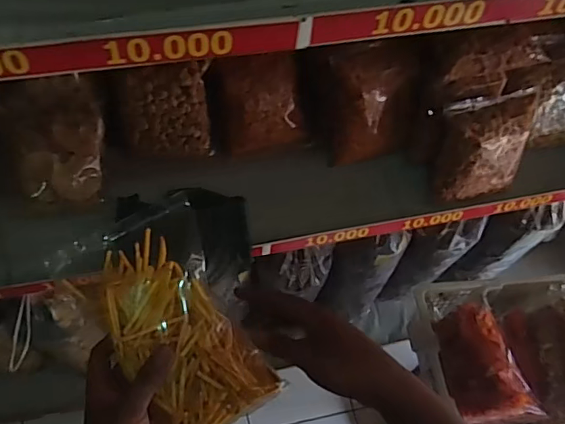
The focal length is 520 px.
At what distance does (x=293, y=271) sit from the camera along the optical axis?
0.996 metres

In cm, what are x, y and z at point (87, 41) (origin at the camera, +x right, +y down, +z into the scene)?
(-13.3, -11.6, 35.3)

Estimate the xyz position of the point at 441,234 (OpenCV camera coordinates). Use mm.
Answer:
(312, 45, 1033)

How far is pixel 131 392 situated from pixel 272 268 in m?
0.576

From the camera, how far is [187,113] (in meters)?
0.687

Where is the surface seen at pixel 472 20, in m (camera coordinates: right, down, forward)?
(0.147, -0.148, 0.416)

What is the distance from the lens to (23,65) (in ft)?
1.147

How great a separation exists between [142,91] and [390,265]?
0.653m

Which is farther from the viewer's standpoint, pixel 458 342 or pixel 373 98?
pixel 458 342

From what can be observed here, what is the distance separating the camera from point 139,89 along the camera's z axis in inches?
25.69

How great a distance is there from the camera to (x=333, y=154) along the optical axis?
754 millimetres

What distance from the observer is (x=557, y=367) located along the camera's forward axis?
97.4 cm

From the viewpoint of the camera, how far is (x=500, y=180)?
2.373 ft

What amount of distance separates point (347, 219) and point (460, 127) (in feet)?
0.676

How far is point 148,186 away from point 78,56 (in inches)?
15.10

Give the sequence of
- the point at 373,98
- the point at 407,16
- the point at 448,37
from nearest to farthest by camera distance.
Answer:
the point at 407,16, the point at 448,37, the point at 373,98

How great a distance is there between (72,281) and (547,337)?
89.3cm

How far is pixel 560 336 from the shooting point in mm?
983

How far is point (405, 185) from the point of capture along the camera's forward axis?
2.427 feet

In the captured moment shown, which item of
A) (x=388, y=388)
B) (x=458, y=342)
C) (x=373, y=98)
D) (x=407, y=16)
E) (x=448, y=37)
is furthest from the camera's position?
(x=458, y=342)

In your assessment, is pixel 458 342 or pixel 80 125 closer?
pixel 80 125

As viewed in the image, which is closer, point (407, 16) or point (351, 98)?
point (407, 16)

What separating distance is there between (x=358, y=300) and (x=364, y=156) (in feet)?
1.772
